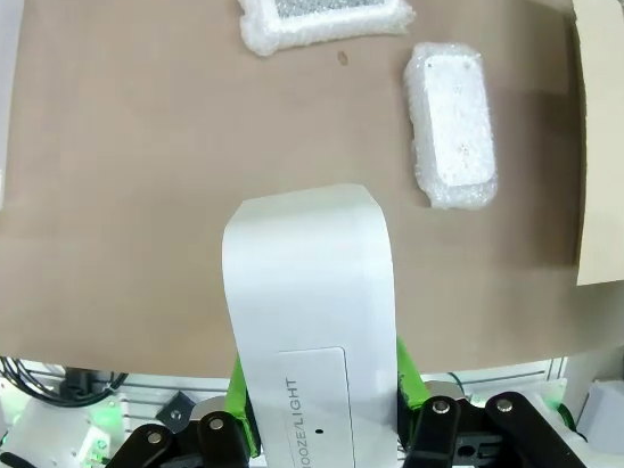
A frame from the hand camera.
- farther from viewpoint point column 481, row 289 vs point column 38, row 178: point column 481, row 289
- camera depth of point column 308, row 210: 5in
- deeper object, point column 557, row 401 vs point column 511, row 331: point column 557, row 401
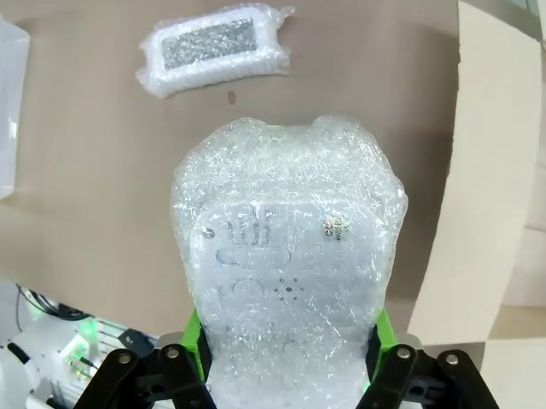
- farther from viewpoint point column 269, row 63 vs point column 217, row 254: point column 269, row 63
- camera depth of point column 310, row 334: 4in
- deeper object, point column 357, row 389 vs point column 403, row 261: point column 403, row 261
